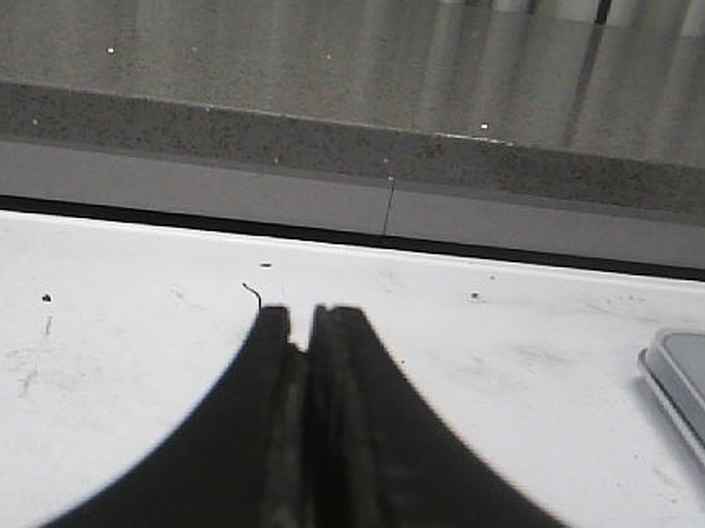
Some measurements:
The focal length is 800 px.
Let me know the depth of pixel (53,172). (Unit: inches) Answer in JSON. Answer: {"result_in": 22.4}
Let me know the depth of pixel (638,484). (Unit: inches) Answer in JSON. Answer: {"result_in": 16.6}
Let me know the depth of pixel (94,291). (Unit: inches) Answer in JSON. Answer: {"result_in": 19.5}
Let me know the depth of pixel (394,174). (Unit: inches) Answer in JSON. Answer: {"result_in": 23.0}
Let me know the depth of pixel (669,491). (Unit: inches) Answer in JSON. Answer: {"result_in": 16.6}
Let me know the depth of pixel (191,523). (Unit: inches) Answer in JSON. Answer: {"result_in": 2.5}
